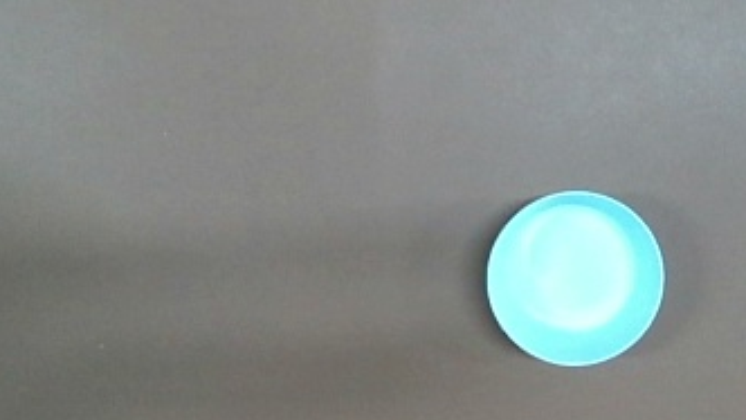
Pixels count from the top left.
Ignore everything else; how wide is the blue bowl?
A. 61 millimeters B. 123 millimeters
B
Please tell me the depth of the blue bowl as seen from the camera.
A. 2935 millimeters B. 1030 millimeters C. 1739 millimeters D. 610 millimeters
D
